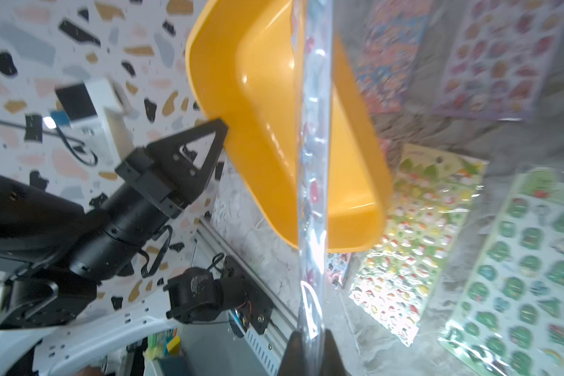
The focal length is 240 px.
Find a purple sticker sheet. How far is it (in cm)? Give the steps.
Location: (508, 38)
Edge pixels: (456, 36), (547, 71)
Span in the image = sqrt((547 - 456)^2 + (71 - 36)^2) = 97 px
Real span: about 10.2 cm
Depth = focal length * real span / span in the image = 240 * 10.2 / 97 = 25.2 cm
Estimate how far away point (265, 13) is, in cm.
22.8
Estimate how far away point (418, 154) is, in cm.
30.3
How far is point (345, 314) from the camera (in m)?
0.36
